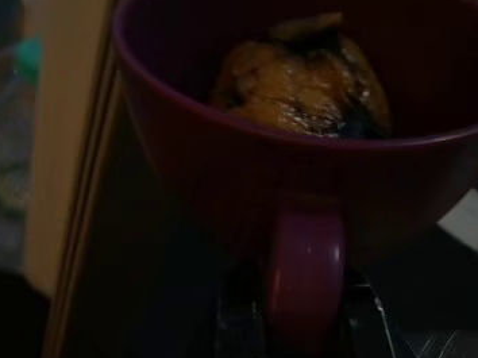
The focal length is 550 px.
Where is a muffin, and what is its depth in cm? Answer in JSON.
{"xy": [299, 77], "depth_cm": 14.2}
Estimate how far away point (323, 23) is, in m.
0.155
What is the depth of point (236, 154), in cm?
8.9
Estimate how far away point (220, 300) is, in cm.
8.9
